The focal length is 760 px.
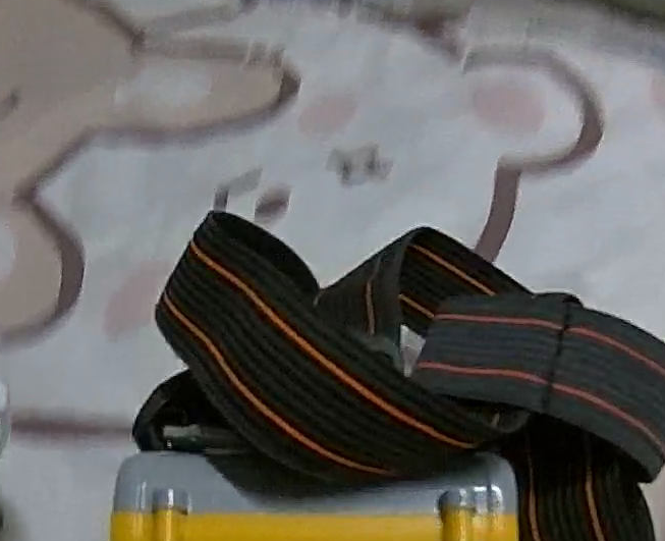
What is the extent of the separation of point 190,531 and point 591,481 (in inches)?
2.68

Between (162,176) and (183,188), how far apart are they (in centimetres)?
1.8

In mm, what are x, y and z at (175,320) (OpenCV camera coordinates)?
(-25, 8, 121)

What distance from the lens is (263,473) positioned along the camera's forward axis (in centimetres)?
11.7

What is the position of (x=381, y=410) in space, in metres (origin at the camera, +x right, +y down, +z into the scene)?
(0.007, 0.020, 0.109)

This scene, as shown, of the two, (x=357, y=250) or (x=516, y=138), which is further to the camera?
(x=516, y=138)

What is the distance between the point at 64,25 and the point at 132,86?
111 millimetres

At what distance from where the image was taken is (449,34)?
1.545 ft

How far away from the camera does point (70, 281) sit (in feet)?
1.15

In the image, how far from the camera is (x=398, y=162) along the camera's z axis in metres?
0.40

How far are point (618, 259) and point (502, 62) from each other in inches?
6.26

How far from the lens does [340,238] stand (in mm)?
363

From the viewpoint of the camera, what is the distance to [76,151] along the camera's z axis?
433 millimetres

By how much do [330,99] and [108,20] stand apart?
20.4cm

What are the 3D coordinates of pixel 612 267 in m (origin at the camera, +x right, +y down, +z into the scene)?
(0.130, -0.005, 0.340)

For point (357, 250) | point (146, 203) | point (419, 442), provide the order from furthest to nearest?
1. point (146, 203)
2. point (357, 250)
3. point (419, 442)

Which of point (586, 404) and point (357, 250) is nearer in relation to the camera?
point (586, 404)

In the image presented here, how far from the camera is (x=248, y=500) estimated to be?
0.11 m

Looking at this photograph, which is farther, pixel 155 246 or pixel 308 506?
pixel 155 246

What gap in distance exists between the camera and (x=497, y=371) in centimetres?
11.6

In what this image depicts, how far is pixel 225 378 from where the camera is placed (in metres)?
0.11

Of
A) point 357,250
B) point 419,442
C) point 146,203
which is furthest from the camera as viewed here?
point 146,203
